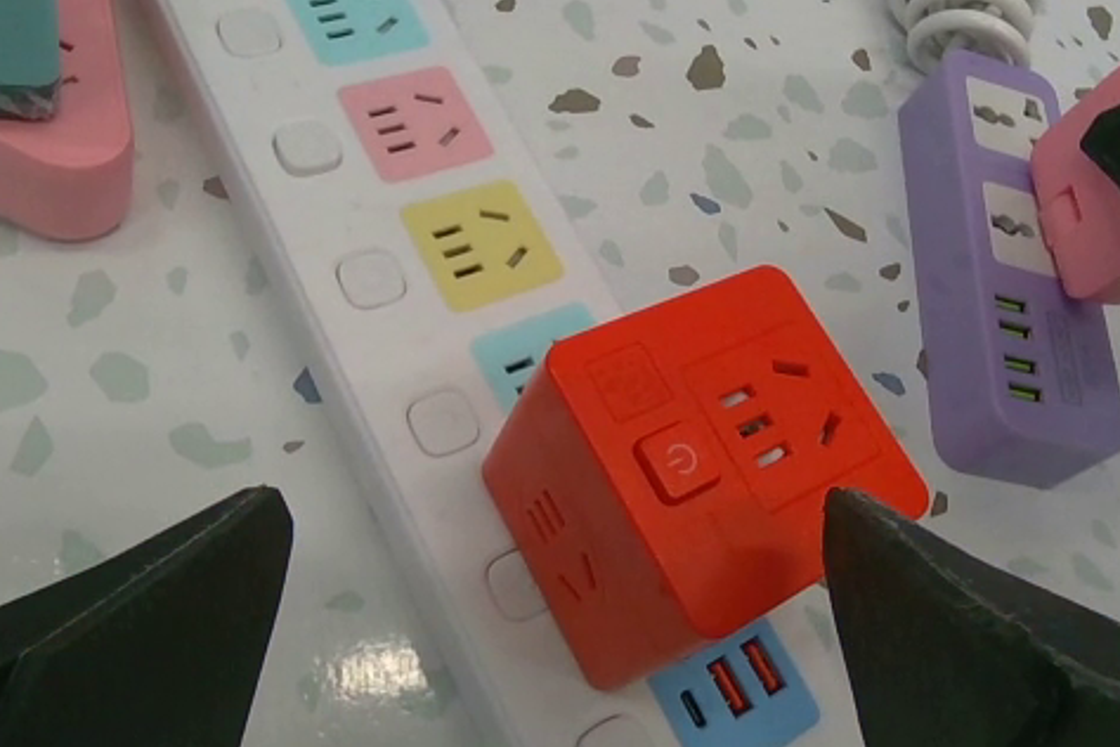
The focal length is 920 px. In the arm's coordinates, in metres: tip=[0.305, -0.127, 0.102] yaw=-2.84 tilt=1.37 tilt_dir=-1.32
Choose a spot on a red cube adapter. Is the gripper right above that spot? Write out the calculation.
Red cube adapter: pixel (665, 462)
Where the gripper would land: (488, 606)
Error right in the image ≈ 0.020 m
Error up in the image ≈ 0.011 m
Image right, in the arm's axes = (cos(yaw), sin(yaw)) = (cos(-2.84), sin(-2.84)) = (-0.955, -0.297)
Image up, in the arm's axes = (-sin(yaw), cos(yaw)) = (0.297, -0.955)
Move = error right × image right + error up × image up = 0.020 × (-0.955, -0.297) + 0.011 × (0.297, -0.955) = (-0.016, -0.016) m
New position = tip + move = (0.305, -0.127) + (-0.016, -0.016) = (0.289, -0.143) m
Length of the move = √((-0.016)² + (-0.016)²) = 0.023 m
Lined up (within 0.02 m)? 0.023 ≥ 0.02, so no
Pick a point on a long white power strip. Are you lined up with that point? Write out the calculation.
Long white power strip: pixel (412, 232)
Where the gripper would land: (488, 606)
Error right in the image ≈ -0.025 m
Error up in the image ≈ 0.094 m
Image right, in the arm's axes = (cos(yaw), sin(yaw)) = (cos(-2.84), sin(-2.84)) = (-0.955, -0.297)
Image up, in the arm's axes = (-sin(yaw), cos(yaw)) = (0.297, -0.955)
Move = error right × image right + error up × image up = -0.025 × (-0.955, -0.297) + 0.094 × (0.297, -0.955) = (0.052, -0.082) m
New position = tip + move = (0.305, -0.127) + (0.052, -0.082) = (0.357, -0.209) m
Length of the move = √(0.052² + (-0.082)²) = 0.097 m
Lined up (within 0.02 m)? 0.097 ≥ 0.02, so no
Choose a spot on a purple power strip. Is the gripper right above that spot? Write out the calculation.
Purple power strip: pixel (1026, 407)
Where the gripper would land: (488, 606)
Error right in the image ≈ 0.158 m
Error up in the image ≈ 0.070 m
Image right, in the arm's axes = (cos(yaw), sin(yaw)) = (cos(-2.84), sin(-2.84)) = (-0.955, -0.297)
Image up, in the arm's axes = (-sin(yaw), cos(yaw)) = (0.297, -0.955)
Move = error right × image right + error up × image up = 0.158 × (-0.955, -0.297) + 0.070 × (0.297, -0.955) = (-0.130, -0.114) m
New position = tip + move = (0.305, -0.127) + (-0.130, -0.114) = (0.175, -0.241) m
Length of the move = √((-0.130)² + (-0.114)²) = 0.173 m
Lined up (within 0.02 m)? 0.173 ≥ 0.02, so no
